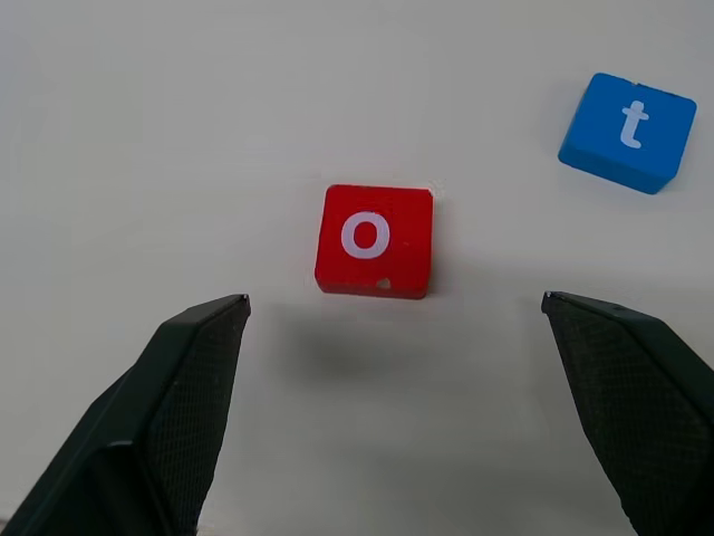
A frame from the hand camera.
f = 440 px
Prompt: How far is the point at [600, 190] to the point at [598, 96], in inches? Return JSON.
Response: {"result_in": 1.3}

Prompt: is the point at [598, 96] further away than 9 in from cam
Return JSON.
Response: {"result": false}

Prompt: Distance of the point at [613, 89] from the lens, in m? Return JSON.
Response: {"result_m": 0.150}

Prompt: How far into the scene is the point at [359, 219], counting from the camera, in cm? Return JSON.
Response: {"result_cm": 13.5}

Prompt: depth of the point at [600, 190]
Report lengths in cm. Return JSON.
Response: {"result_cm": 15.6}

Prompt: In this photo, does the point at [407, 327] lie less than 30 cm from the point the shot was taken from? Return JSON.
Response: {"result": true}

